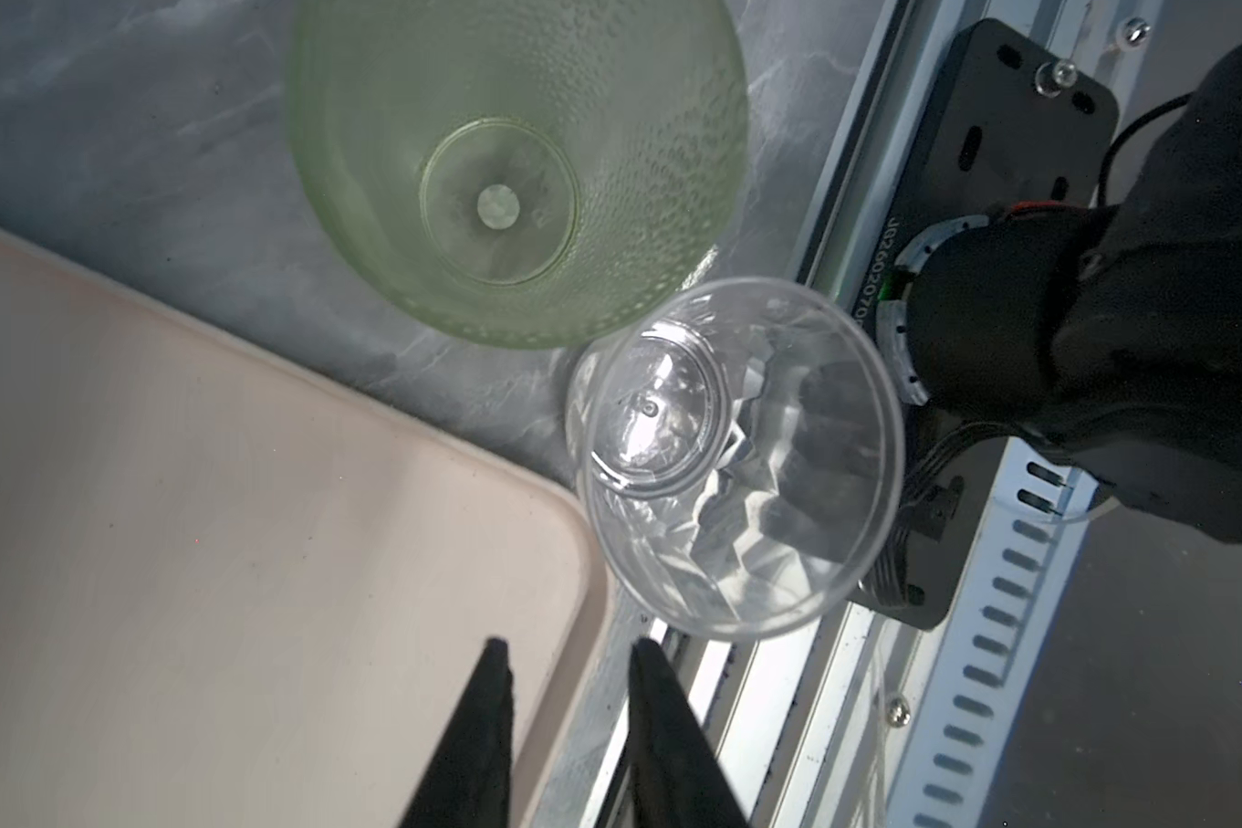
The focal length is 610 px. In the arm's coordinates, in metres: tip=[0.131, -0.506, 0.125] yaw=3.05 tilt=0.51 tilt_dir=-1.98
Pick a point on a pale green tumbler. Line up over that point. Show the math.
Pale green tumbler: pixel (506, 197)
Spot straight below the gripper: (512, 503)
Gap right in the image ≈ -0.001 m
Gap up in the image ≈ 0.091 m
Image right, in the arm's axes = (cos(yaw), sin(yaw)) = (cos(3.05), sin(3.05)) = (-0.996, 0.091)
Image up, in the arm's axes = (-sin(yaw), cos(yaw)) = (-0.091, -0.996)
Move = gap right × image right + gap up × image up = -0.001 × (-0.996, 0.091) + 0.091 × (-0.091, -0.996) = (-0.007, -0.091) m
New position = tip + move = (0.131, -0.506) + (-0.007, -0.091) = (0.124, -0.597) m
Distance to move = √((-0.007)² + (-0.091)²) = 0.091 m
Lined up already (within 0.02 m)? 0.091 ≥ 0.02, so no
